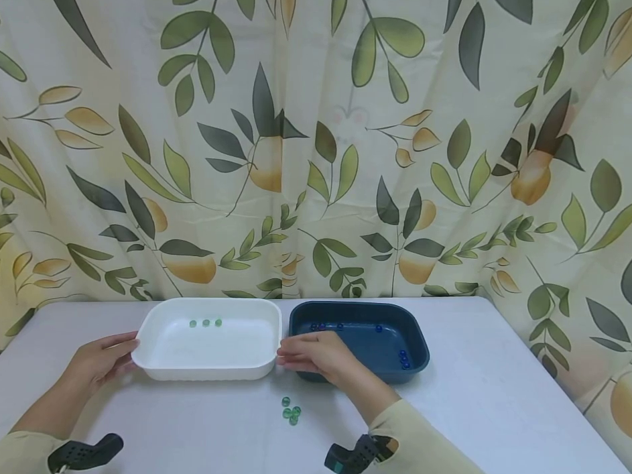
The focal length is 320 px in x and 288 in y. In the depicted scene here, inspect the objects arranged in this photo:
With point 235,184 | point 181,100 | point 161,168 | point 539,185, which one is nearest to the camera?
point 181,100

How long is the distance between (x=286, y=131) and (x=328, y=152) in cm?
9.0

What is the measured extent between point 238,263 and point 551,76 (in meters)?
0.65

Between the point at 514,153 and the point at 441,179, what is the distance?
0.15 meters

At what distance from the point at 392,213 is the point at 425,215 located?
0.296 ft

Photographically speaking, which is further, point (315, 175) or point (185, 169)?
point (315, 175)

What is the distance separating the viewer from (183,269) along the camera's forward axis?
0.64m

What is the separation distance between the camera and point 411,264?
0.70 meters

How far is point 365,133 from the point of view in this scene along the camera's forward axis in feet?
1.70

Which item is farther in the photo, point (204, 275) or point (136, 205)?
point (204, 275)

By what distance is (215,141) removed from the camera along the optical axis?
48.1 centimetres

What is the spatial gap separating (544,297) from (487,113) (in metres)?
0.41

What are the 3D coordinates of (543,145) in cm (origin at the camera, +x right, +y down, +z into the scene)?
(41.4, -18.6, 59.4)

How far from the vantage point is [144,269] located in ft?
2.17

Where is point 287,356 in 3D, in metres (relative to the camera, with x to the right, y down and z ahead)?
(-0.044, 0.202, 0.490)

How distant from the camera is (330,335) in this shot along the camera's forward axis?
0.49 m

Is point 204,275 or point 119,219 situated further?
point 204,275

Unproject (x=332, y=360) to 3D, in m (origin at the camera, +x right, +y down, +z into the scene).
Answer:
(0.021, 0.179, 0.417)

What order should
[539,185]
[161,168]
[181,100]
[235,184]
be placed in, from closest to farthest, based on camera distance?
1. [181,100]
2. [161,168]
3. [235,184]
4. [539,185]

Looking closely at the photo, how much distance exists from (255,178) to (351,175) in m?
0.17

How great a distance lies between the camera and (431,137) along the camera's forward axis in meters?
0.55

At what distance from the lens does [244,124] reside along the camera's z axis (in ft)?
1.61

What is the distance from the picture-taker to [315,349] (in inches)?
17.64
